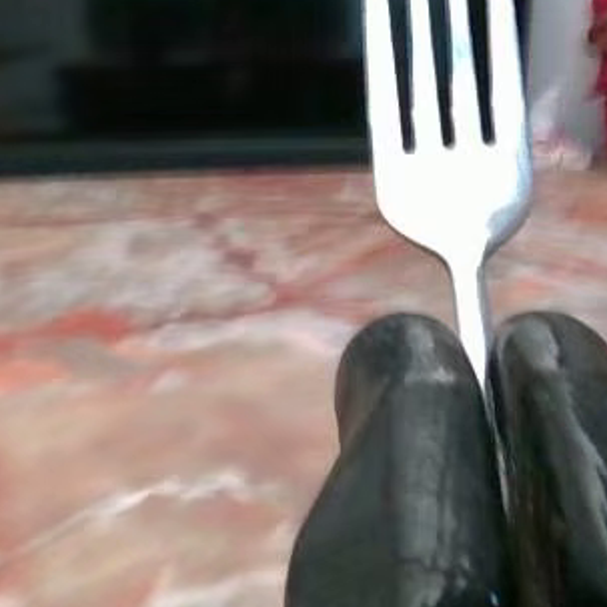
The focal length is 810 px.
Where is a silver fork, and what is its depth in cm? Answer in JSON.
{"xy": [455, 199], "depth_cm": 11.4}
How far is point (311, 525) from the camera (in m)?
0.07
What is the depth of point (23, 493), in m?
0.34
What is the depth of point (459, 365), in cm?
8.5
